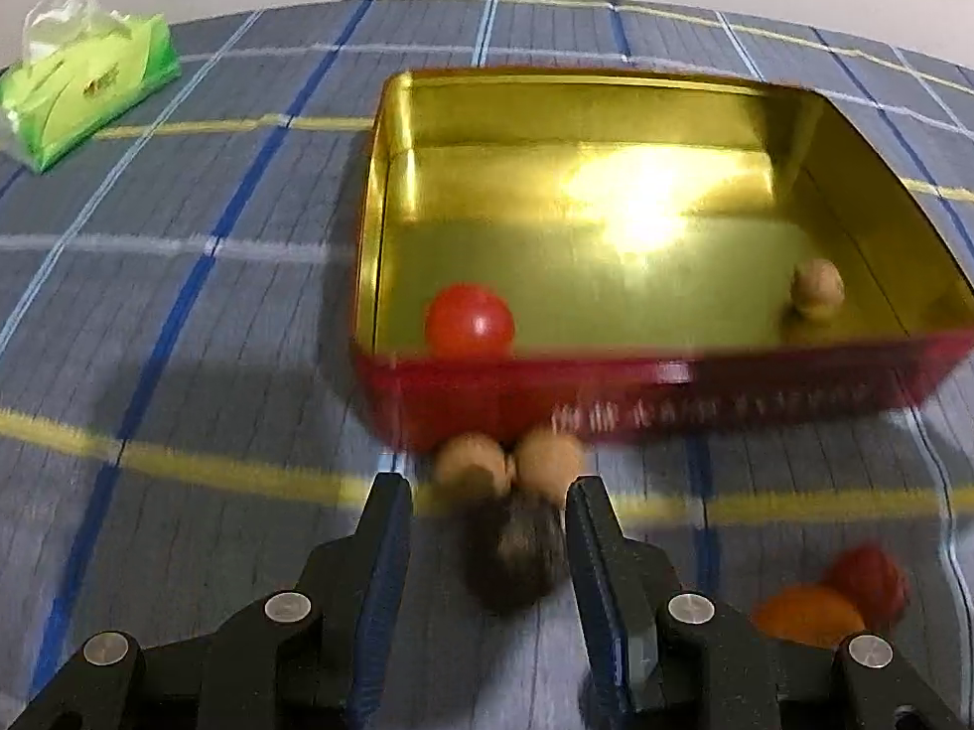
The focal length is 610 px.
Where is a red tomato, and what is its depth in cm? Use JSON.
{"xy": [468, 321], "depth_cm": 20.6}
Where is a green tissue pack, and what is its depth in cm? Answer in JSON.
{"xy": [92, 61], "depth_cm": 31.6}
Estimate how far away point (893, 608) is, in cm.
14.2
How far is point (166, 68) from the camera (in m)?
0.373
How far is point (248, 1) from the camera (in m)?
0.576
